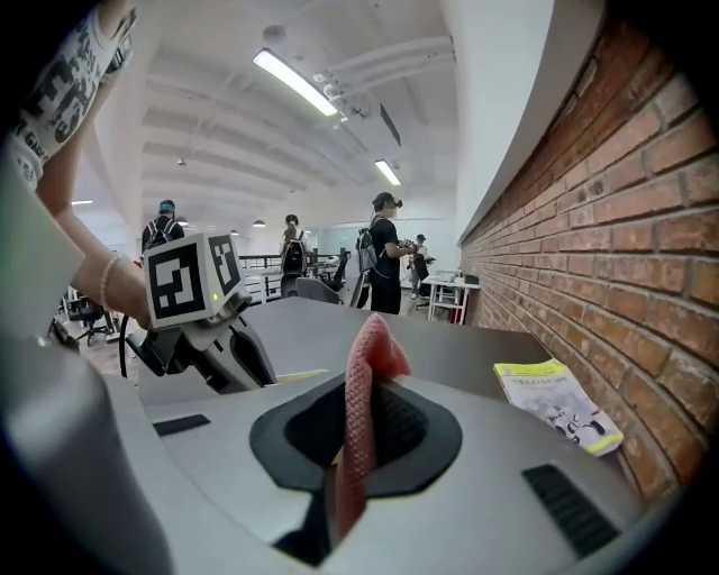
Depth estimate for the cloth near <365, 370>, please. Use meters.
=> 0.083
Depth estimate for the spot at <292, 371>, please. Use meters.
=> 0.341
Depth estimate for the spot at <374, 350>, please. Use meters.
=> 0.090
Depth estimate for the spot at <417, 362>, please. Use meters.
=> 0.384
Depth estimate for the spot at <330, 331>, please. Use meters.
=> 0.561
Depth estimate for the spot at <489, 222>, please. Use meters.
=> 1.284
